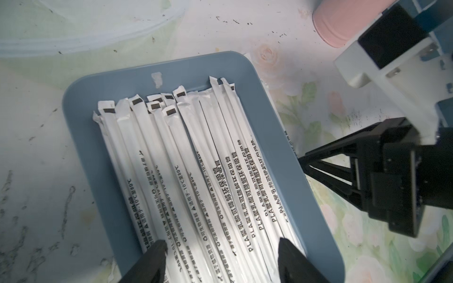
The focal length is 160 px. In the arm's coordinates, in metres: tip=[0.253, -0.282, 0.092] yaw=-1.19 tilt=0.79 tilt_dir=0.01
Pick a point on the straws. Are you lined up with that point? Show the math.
Straws: at (196, 159)
Where the gripper would land if it went straight down: (198, 223)
Gap right in the picture ≈ -0.003 m
Gap up in the picture ≈ 0.060 m
Picture right, in the arm's axes = (cos(yaw), sin(yaw)) = (cos(-1.19), sin(-1.19)) = (0.372, -0.928)
Picture up, in the arm's axes = (-sin(yaw), cos(yaw)) = (0.928, 0.372)
Move = gap right · picture right + gap up · picture up = -0.003 · (0.372, -0.928) + 0.060 · (0.928, 0.372) = (0.055, 0.025) m
Goal = tip + move = (0.253, -0.282) + (0.055, 0.025) = (0.308, -0.257) m
Distance to move = √(0.055² + 0.025²) = 0.060 m
Lined up (within 0.02 m)? 0.060 ≥ 0.02, so no
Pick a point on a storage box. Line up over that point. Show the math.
Storage box: at (171, 66)
Where the gripper would land if it went straight down: (198, 223)
Gap right in the picture ≈ -0.037 m
Gap up in the picture ≈ 0.141 m
Picture right, in the arm's axes = (cos(yaw), sin(yaw)) = (cos(-1.19), sin(-1.19)) = (0.372, -0.928)
Picture up, in the arm's axes = (-sin(yaw), cos(yaw)) = (0.928, 0.372)
Move = gap right · picture right + gap up · picture up = -0.037 · (0.372, -0.928) + 0.141 · (0.928, 0.372) = (0.117, 0.087) m
Goal = tip + move = (0.253, -0.282) + (0.117, 0.087) = (0.370, -0.195) m
Distance to move = √(0.117² + 0.087²) = 0.146 m
Lined up before the move (within 0.02 m)? 0.146 ≥ 0.02, so no
